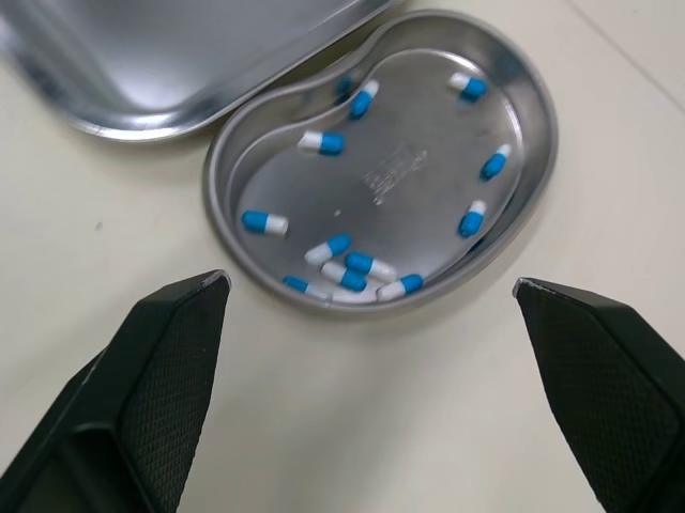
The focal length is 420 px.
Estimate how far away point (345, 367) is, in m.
0.18
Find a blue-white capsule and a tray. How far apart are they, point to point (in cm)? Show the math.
Blue-white capsule: at (472, 221), depth ≈ 20.1 cm
Tray: at (402, 184), depth ≈ 20.7 cm
Difference in the image plane ≈ 3.8 cm
Depth difference = 20.7 - 20.1 = 0.6 cm
Straight-line distance = √(difference in the image plane² + depth difference²) = √(3.8² + 0.6²) = 3.8 cm
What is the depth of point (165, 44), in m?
0.20
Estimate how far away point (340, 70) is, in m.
0.19
